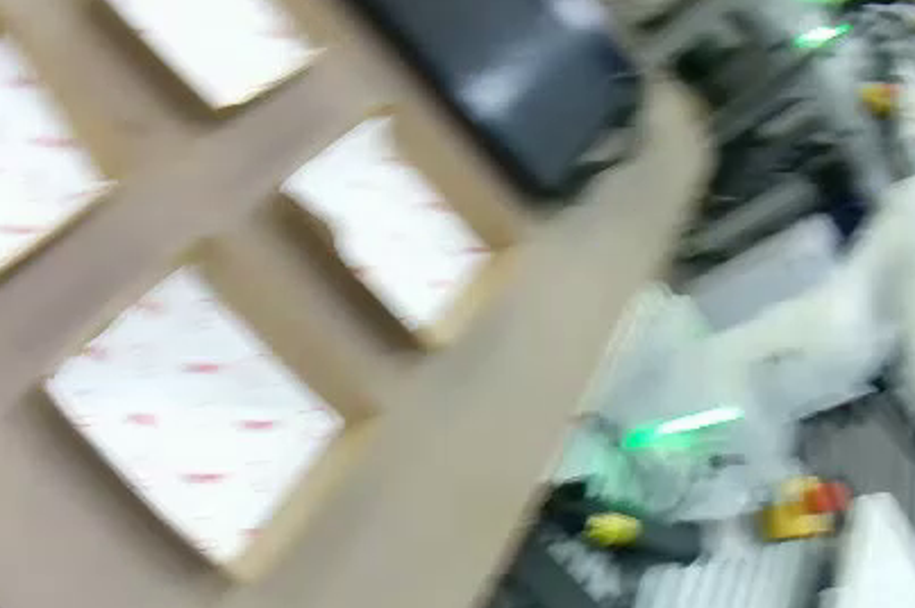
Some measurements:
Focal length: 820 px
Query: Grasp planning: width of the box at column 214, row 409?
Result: Side to side, the width of the box at column 214, row 409 is about 5.8 in.
